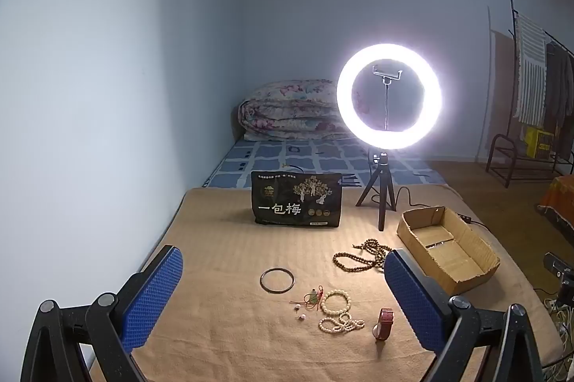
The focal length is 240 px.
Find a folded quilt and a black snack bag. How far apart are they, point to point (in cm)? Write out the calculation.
Folded quilt: pixel (292, 111), depth ≈ 130.4 cm
Black snack bag: pixel (297, 199), depth ≈ 62.7 cm
Gap across the image ≈ 43.2 cm
Depth gap = 130.4 − 62.7 = 67.7 cm
Straight-line distance = √(gap across the image² + depth gap²) = √(43.2² + 67.7²) = 80.3 cm
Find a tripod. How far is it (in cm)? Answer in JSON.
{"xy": [382, 184], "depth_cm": 61.1}
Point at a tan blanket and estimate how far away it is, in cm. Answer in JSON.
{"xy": [221, 357], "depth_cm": 31.6}
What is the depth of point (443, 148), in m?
1.818
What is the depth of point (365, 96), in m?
0.538
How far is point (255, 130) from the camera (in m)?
1.341
